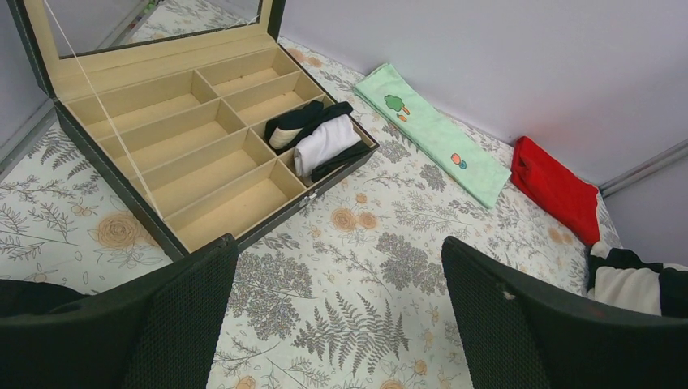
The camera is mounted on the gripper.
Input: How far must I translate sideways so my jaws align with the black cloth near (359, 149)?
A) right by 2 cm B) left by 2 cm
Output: A
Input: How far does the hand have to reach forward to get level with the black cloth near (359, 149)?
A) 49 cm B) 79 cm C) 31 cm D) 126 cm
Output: C
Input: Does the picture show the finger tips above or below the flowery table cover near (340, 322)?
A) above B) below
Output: A
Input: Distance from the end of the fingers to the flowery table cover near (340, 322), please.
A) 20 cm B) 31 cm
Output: B
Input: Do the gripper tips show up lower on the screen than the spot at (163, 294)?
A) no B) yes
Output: A
